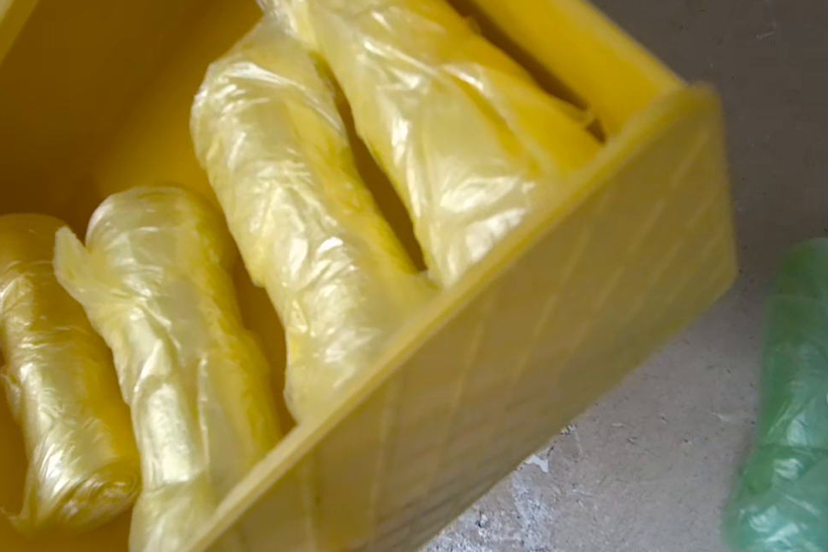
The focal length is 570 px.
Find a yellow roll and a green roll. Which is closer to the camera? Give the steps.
Yellow roll: at (148, 276), depth ≈ 13.5 cm
Green roll: at (793, 516), depth ≈ 18.1 cm
Compare the depths: 13.5 < 18.1
Closer to the camera: yellow roll
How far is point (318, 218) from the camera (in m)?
0.108
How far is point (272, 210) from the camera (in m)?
0.112
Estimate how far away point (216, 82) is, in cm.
12.2
